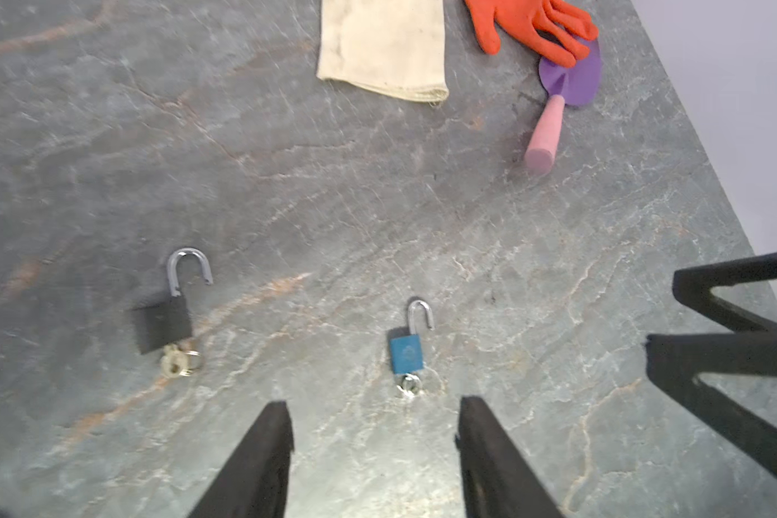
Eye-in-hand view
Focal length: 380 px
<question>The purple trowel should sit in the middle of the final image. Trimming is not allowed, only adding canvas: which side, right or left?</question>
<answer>right</answer>
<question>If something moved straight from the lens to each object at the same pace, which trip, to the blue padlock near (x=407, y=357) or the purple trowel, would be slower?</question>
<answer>the purple trowel</answer>
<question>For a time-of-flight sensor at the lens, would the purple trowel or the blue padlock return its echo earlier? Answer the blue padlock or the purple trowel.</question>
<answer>the blue padlock</answer>
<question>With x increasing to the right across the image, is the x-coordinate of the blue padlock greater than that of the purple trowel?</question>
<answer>no</answer>
